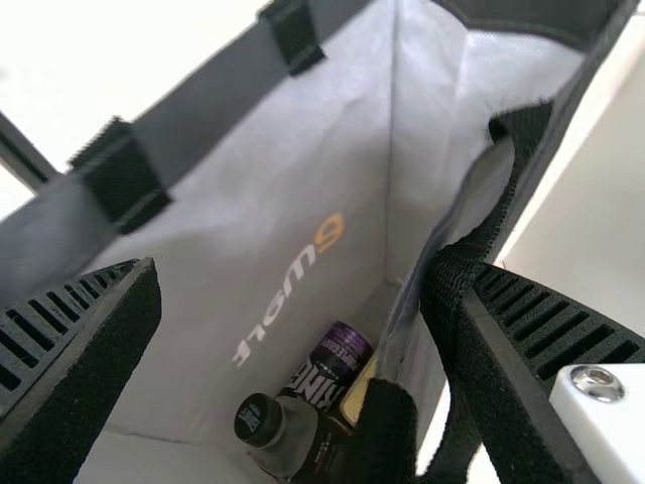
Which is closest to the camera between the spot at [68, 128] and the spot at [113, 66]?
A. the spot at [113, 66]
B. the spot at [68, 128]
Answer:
A
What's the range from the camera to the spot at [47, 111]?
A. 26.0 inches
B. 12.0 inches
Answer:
B
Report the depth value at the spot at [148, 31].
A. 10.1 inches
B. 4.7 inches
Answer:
A
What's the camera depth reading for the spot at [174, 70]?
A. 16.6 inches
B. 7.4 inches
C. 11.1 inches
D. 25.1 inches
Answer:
C
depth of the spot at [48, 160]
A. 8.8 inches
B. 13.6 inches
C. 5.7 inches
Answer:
B
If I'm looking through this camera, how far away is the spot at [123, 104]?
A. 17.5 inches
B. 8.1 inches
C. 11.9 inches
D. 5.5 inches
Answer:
C
